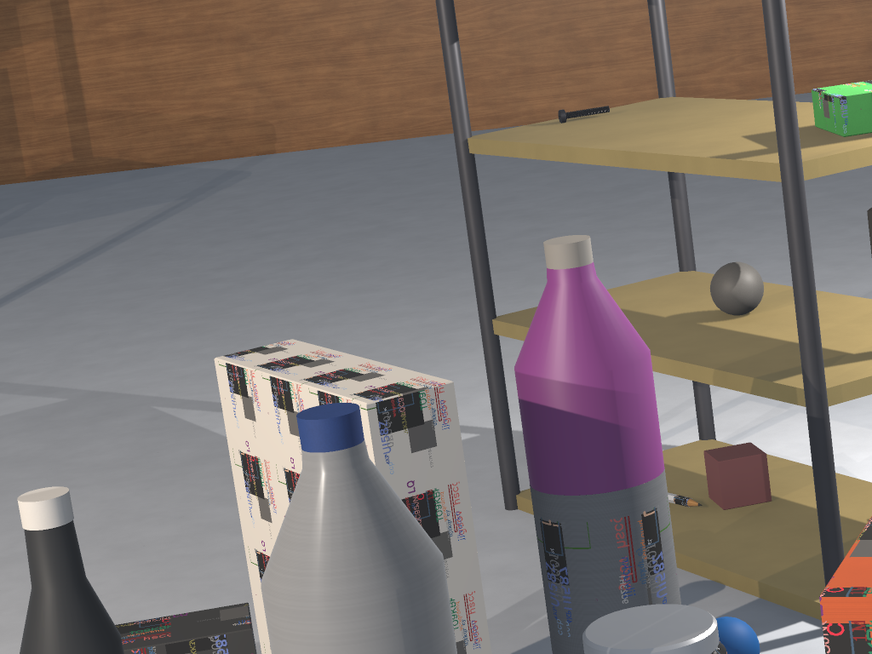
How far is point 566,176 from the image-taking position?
393.1 cm

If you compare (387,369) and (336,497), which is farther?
(387,369)

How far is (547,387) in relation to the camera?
141.6cm

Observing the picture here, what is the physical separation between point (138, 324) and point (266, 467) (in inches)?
71.85

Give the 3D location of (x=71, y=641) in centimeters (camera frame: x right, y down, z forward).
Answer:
(-21.0, 18.1, 129.7)

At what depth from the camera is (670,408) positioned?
88.14 inches

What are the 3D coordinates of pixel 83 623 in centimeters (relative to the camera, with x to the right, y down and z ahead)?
(-20.3, 17.1, 130.1)

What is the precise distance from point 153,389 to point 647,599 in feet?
4.32

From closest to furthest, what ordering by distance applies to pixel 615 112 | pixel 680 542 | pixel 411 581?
pixel 411 581 < pixel 680 542 < pixel 615 112

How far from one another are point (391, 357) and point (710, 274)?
0.73m

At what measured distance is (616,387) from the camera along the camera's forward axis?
141.2 centimetres

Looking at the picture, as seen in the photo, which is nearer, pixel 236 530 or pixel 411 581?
pixel 411 581

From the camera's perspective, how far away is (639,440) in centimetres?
142.5

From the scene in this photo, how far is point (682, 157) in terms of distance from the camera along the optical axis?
1.62 meters

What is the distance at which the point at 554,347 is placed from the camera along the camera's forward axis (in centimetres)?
141.6

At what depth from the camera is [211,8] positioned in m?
4.85

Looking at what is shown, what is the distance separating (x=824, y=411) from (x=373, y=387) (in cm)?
44.9
